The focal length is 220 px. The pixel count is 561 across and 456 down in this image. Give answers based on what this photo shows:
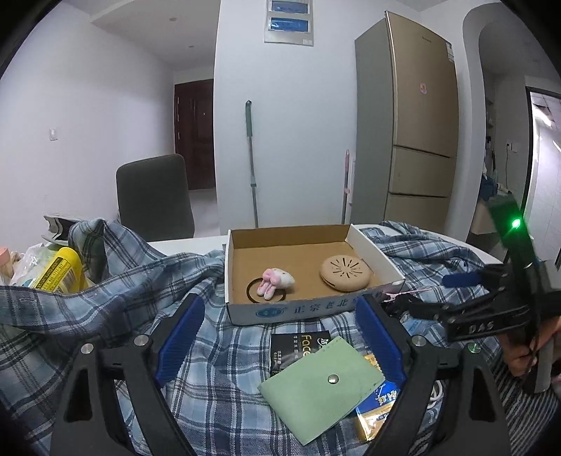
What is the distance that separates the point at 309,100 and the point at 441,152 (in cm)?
88.5

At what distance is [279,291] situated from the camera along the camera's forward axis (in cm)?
30.0

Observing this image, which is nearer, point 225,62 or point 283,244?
point 283,244

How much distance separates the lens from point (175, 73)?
2.83 meters

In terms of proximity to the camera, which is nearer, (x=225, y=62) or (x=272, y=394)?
(x=272, y=394)

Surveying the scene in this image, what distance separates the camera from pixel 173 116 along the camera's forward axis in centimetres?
324.8

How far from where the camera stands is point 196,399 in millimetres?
148

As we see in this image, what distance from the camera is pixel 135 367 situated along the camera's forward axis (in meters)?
0.05

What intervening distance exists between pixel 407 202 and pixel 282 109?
94.4 centimetres

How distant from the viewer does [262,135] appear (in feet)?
4.17

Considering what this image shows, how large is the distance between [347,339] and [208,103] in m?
4.17

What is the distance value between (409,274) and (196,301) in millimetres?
370

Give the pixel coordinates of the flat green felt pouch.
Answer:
(321, 386)

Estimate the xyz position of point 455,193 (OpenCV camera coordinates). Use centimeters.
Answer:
(125.6, -31.3, 114.5)

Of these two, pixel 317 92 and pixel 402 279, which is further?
pixel 317 92

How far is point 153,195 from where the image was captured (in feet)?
2.86

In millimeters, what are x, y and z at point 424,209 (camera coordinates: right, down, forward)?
(845, -159, 1056)

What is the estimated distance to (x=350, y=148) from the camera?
53.38 inches
